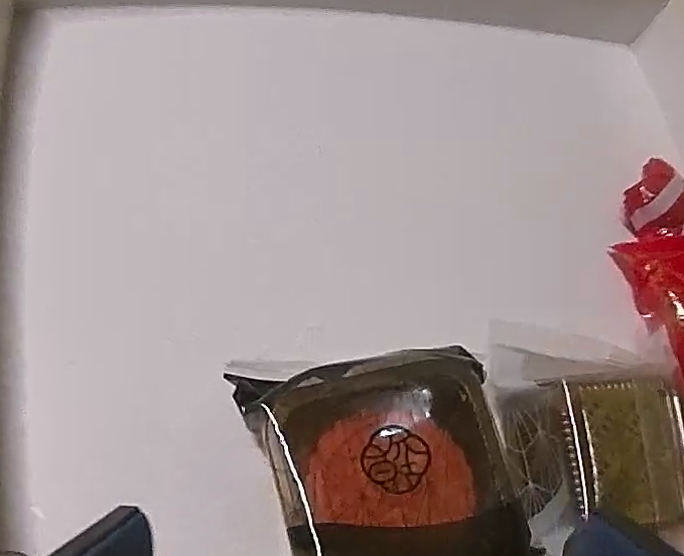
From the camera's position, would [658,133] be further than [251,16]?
Yes

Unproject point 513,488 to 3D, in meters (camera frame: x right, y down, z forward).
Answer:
(0.050, 0.061, 0.212)

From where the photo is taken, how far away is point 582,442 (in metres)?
0.222

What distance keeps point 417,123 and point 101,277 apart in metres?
0.143

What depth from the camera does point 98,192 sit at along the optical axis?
258 millimetres

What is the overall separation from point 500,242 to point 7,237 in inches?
7.18

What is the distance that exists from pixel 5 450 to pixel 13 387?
0.81 inches

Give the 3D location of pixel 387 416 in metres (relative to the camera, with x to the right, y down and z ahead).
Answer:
(0.013, 0.040, 0.214)

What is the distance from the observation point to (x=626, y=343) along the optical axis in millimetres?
281

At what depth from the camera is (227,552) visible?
212mm

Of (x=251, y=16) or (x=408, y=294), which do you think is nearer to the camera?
(x=408, y=294)

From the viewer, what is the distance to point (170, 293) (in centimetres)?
24.6

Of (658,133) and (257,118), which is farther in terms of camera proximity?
(658,133)

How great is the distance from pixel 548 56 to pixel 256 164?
0.166 meters

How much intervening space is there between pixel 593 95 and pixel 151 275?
22.9 centimetres

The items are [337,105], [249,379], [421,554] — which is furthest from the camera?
[337,105]

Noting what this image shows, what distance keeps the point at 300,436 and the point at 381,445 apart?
0.023 m

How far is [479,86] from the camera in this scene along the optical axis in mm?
328

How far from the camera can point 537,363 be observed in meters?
0.245

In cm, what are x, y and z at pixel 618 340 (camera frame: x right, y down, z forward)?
(10.8, 2.4, 28.1)

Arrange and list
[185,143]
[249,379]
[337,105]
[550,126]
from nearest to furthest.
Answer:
[249,379] < [185,143] < [337,105] < [550,126]

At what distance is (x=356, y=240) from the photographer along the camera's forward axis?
0.895 ft

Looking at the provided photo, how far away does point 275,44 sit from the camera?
1.014ft
